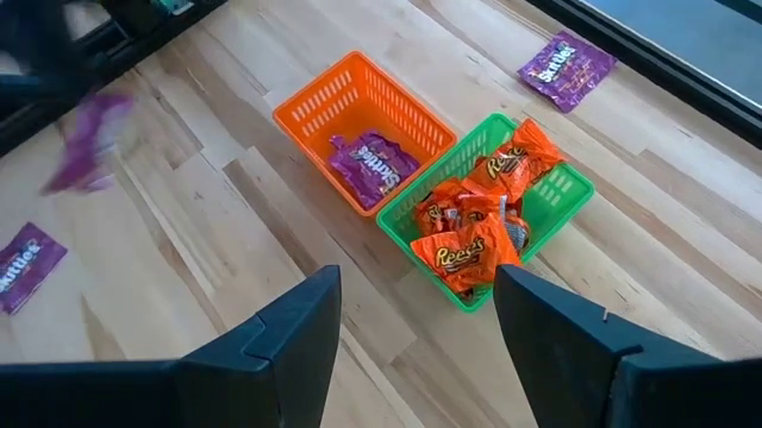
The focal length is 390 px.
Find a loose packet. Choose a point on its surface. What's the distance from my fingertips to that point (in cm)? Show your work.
Where the fingertips would meet: at (427, 282), depth ≈ 10.9 cm
Loose packet: at (567, 68), depth ≈ 41.9 cm
Ahead = object depth - fingertip depth = 41.9 - 10.9 = 31.0 cm
Right of the fingertips ≈ 18.2 cm
Down from the fingertips ≈ -18.0 cm
Distance = √(ahead² + right² + down²) = √(31.0² + 18.2² + (-18.0)²) = 40.2 cm
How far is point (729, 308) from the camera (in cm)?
32.7
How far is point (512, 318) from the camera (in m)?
0.094
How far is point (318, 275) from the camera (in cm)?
9.9
